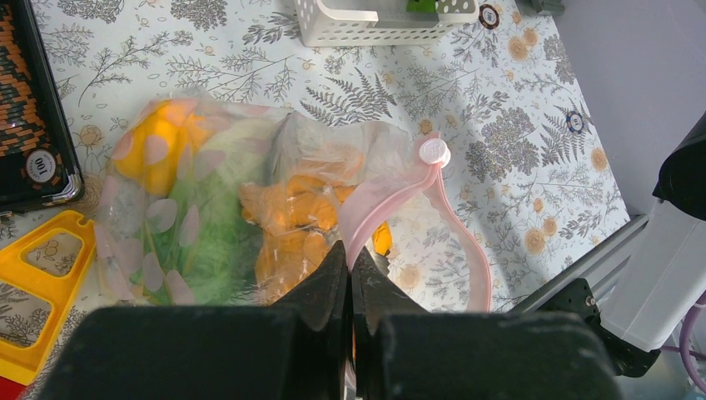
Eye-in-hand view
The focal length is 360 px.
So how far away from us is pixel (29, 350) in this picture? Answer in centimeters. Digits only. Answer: 27.3
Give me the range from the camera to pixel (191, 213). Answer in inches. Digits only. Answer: 9.9
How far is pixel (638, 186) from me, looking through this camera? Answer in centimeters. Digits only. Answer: 63.7
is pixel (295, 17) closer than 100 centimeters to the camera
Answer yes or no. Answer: yes
